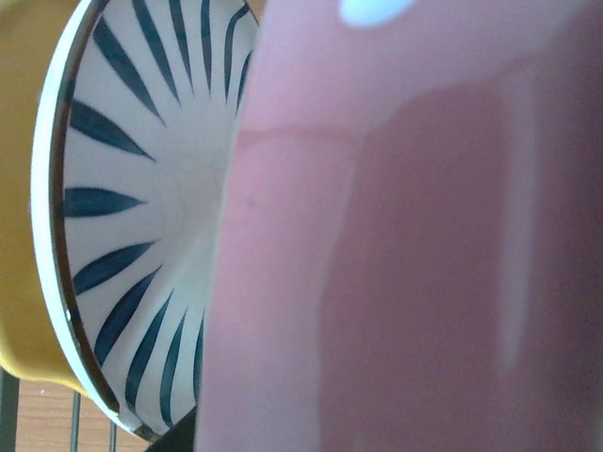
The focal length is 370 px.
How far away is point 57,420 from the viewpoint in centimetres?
29.3

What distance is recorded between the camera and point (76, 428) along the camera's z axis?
0.947 feet

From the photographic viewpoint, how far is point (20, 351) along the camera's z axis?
0.118m

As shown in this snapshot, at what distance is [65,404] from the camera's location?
293mm

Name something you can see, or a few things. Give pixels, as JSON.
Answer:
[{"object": "pink plate", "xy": [405, 245]}, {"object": "orange-yellow plate", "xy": [19, 188]}, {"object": "striped plate", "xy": [141, 207]}]
